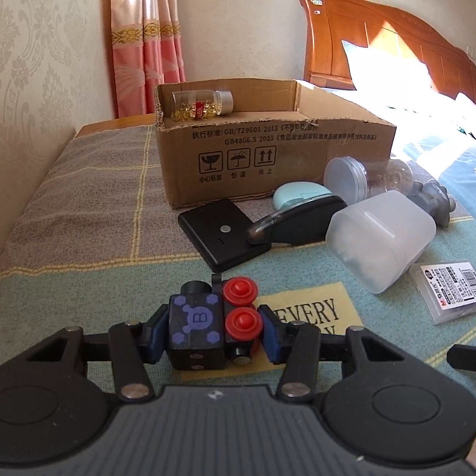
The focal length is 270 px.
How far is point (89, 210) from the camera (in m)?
0.240
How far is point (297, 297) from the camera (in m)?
0.175
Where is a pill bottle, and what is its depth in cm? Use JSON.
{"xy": [202, 104], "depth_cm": 36.2}
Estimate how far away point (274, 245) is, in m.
0.210
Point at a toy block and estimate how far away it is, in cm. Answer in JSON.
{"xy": [196, 326], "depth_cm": 12.5}
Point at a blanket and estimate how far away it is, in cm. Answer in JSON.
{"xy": [72, 293], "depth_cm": 17.7}
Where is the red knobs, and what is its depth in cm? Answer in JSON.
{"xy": [242, 322], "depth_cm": 12.5}
